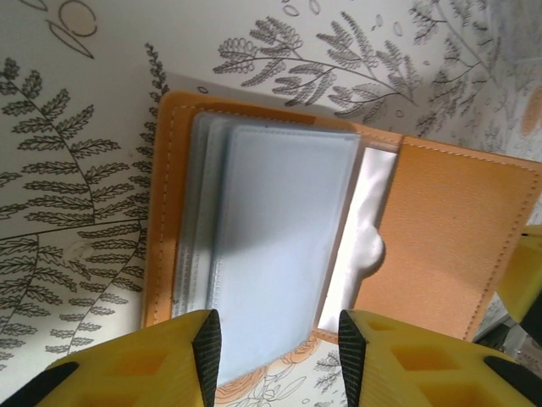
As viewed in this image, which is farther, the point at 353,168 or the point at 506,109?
the point at 506,109

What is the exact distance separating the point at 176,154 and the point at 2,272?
52mm

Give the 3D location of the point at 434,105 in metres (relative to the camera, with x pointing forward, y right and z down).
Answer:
(0.173, 0.085, -0.052)

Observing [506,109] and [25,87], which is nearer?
[25,87]

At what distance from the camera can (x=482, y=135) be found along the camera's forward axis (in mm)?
220

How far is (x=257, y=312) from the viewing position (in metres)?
0.118

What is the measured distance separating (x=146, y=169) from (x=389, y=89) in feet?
0.362

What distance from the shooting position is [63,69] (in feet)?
0.247

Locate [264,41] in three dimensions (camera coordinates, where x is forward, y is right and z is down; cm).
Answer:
(10.3, -0.3, -5.1)

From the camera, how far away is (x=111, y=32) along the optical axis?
0.257ft

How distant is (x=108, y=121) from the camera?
8.4cm

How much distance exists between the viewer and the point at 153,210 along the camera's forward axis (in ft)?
0.317

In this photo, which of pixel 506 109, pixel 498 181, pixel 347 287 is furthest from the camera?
pixel 506 109

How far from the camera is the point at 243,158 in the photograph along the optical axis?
0.092 m

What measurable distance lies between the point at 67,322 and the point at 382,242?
119 mm

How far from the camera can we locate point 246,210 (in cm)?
9.9

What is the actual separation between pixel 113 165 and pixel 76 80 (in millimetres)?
22
